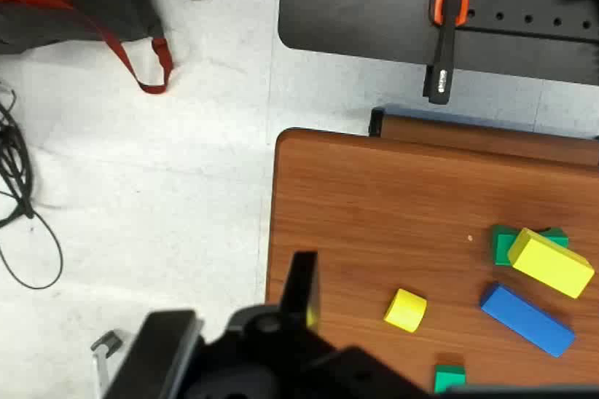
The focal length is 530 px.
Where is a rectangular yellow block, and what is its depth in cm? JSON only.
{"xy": [546, 261], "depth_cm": 44.8}
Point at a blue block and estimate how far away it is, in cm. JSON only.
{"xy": [503, 304], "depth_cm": 52.2}
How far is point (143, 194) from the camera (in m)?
1.47
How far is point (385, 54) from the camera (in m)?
0.53
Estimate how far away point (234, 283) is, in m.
1.51
